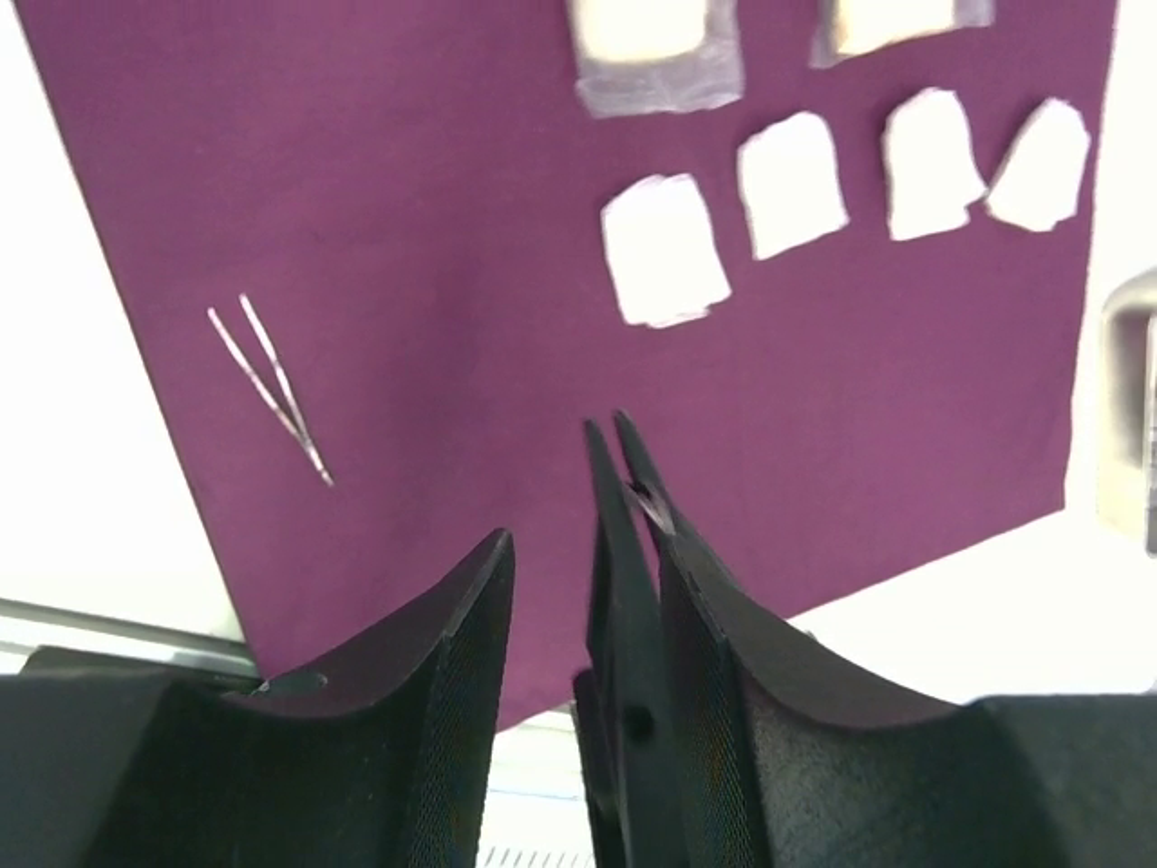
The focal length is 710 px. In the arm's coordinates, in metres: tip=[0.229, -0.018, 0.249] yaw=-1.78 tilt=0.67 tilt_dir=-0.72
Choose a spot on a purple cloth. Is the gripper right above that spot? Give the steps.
Purple cloth: pixel (391, 170)
Spot straight below the gripper: (422, 355)
Offset right in the image: about -0.011 m
Offset up in the image: about 0.090 m
Image right, in the arm's axes = (cos(yaw), sin(yaw)) = (cos(-1.78), sin(-1.78)) = (-0.208, -0.978)
Image up, in the arm's axes = (-sin(yaw), cos(yaw)) = (0.978, -0.208)
Move = offset right * image right + offset up * image up = -0.011 * (-0.208, -0.978) + 0.090 * (0.978, -0.208) = (0.090, -0.008) m
Goal = tip + move = (0.229, -0.018) + (0.090, -0.008) = (0.319, -0.026) m
Length of the move = sqrt(0.090^2 + (-0.008)^2) = 0.090 m
Lined up (within 0.02 m)? 0.090 >= 0.02, so no
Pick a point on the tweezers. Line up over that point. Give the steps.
Tweezers: pixel (291, 420)
Spot straight below the gripper: (422, 355)
Offset right in the image: about -0.066 m
Offset up in the image: about -0.028 m
Image right, in the arm's axes = (cos(yaw), sin(yaw)) = (cos(-1.78), sin(-1.78)) = (-0.208, -0.978)
Image up, in the arm's axes = (-sin(yaw), cos(yaw)) = (0.978, -0.208)
Move = offset right * image right + offset up * image up = -0.066 * (-0.208, -0.978) + (-0.028) * (0.978, -0.208) = (-0.014, 0.070) m
Goal = tip + move = (0.229, -0.018) + (-0.014, 0.070) = (0.215, 0.052) m
Length of the move = sqrt((-0.014)^2 + 0.070^2) = 0.071 m
Lined up before the move (within 0.02 m)? 0.071 >= 0.02, so no
